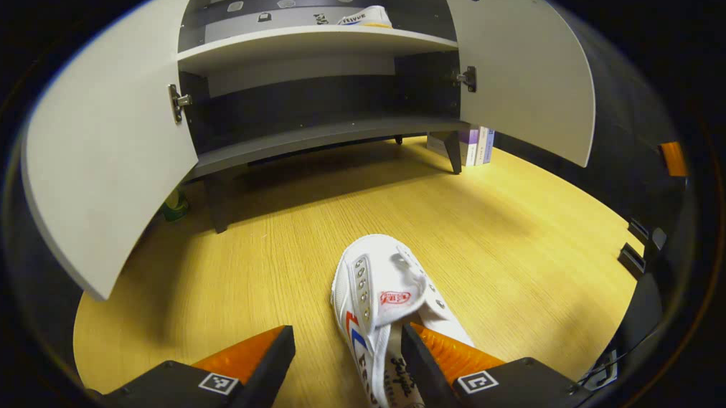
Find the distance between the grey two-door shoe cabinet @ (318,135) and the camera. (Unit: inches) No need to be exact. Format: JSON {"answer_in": 12}
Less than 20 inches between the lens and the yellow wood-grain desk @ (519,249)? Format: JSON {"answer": true}
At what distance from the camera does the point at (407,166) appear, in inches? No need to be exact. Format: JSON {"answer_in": 19}
